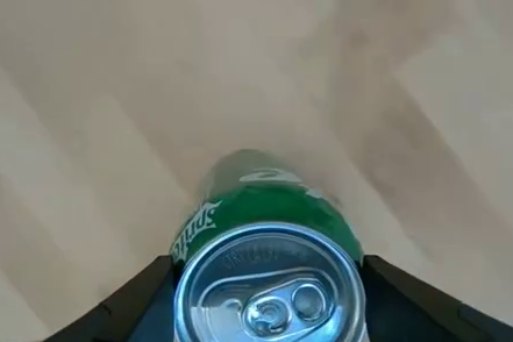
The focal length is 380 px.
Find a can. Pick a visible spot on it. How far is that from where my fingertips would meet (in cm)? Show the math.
Where the fingertips would meet: at (275, 272), depth ≈ 10.9 cm
Can: at (266, 249), depth ≈ 10.2 cm
Ahead = object depth - fingertip depth = 10.2 - 10.9 = -0.7 cm
Right of the fingertips ≈ -0.3 cm
Down from the fingertips ≈ -0.8 cm
Total distance = √(ahead² + right² + down²) = √((-0.7)² + (-0.3)² + (-0.8)²) = 1.1 cm
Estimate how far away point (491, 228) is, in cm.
21.9
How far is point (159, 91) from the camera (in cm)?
23.9
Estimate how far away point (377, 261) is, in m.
0.100
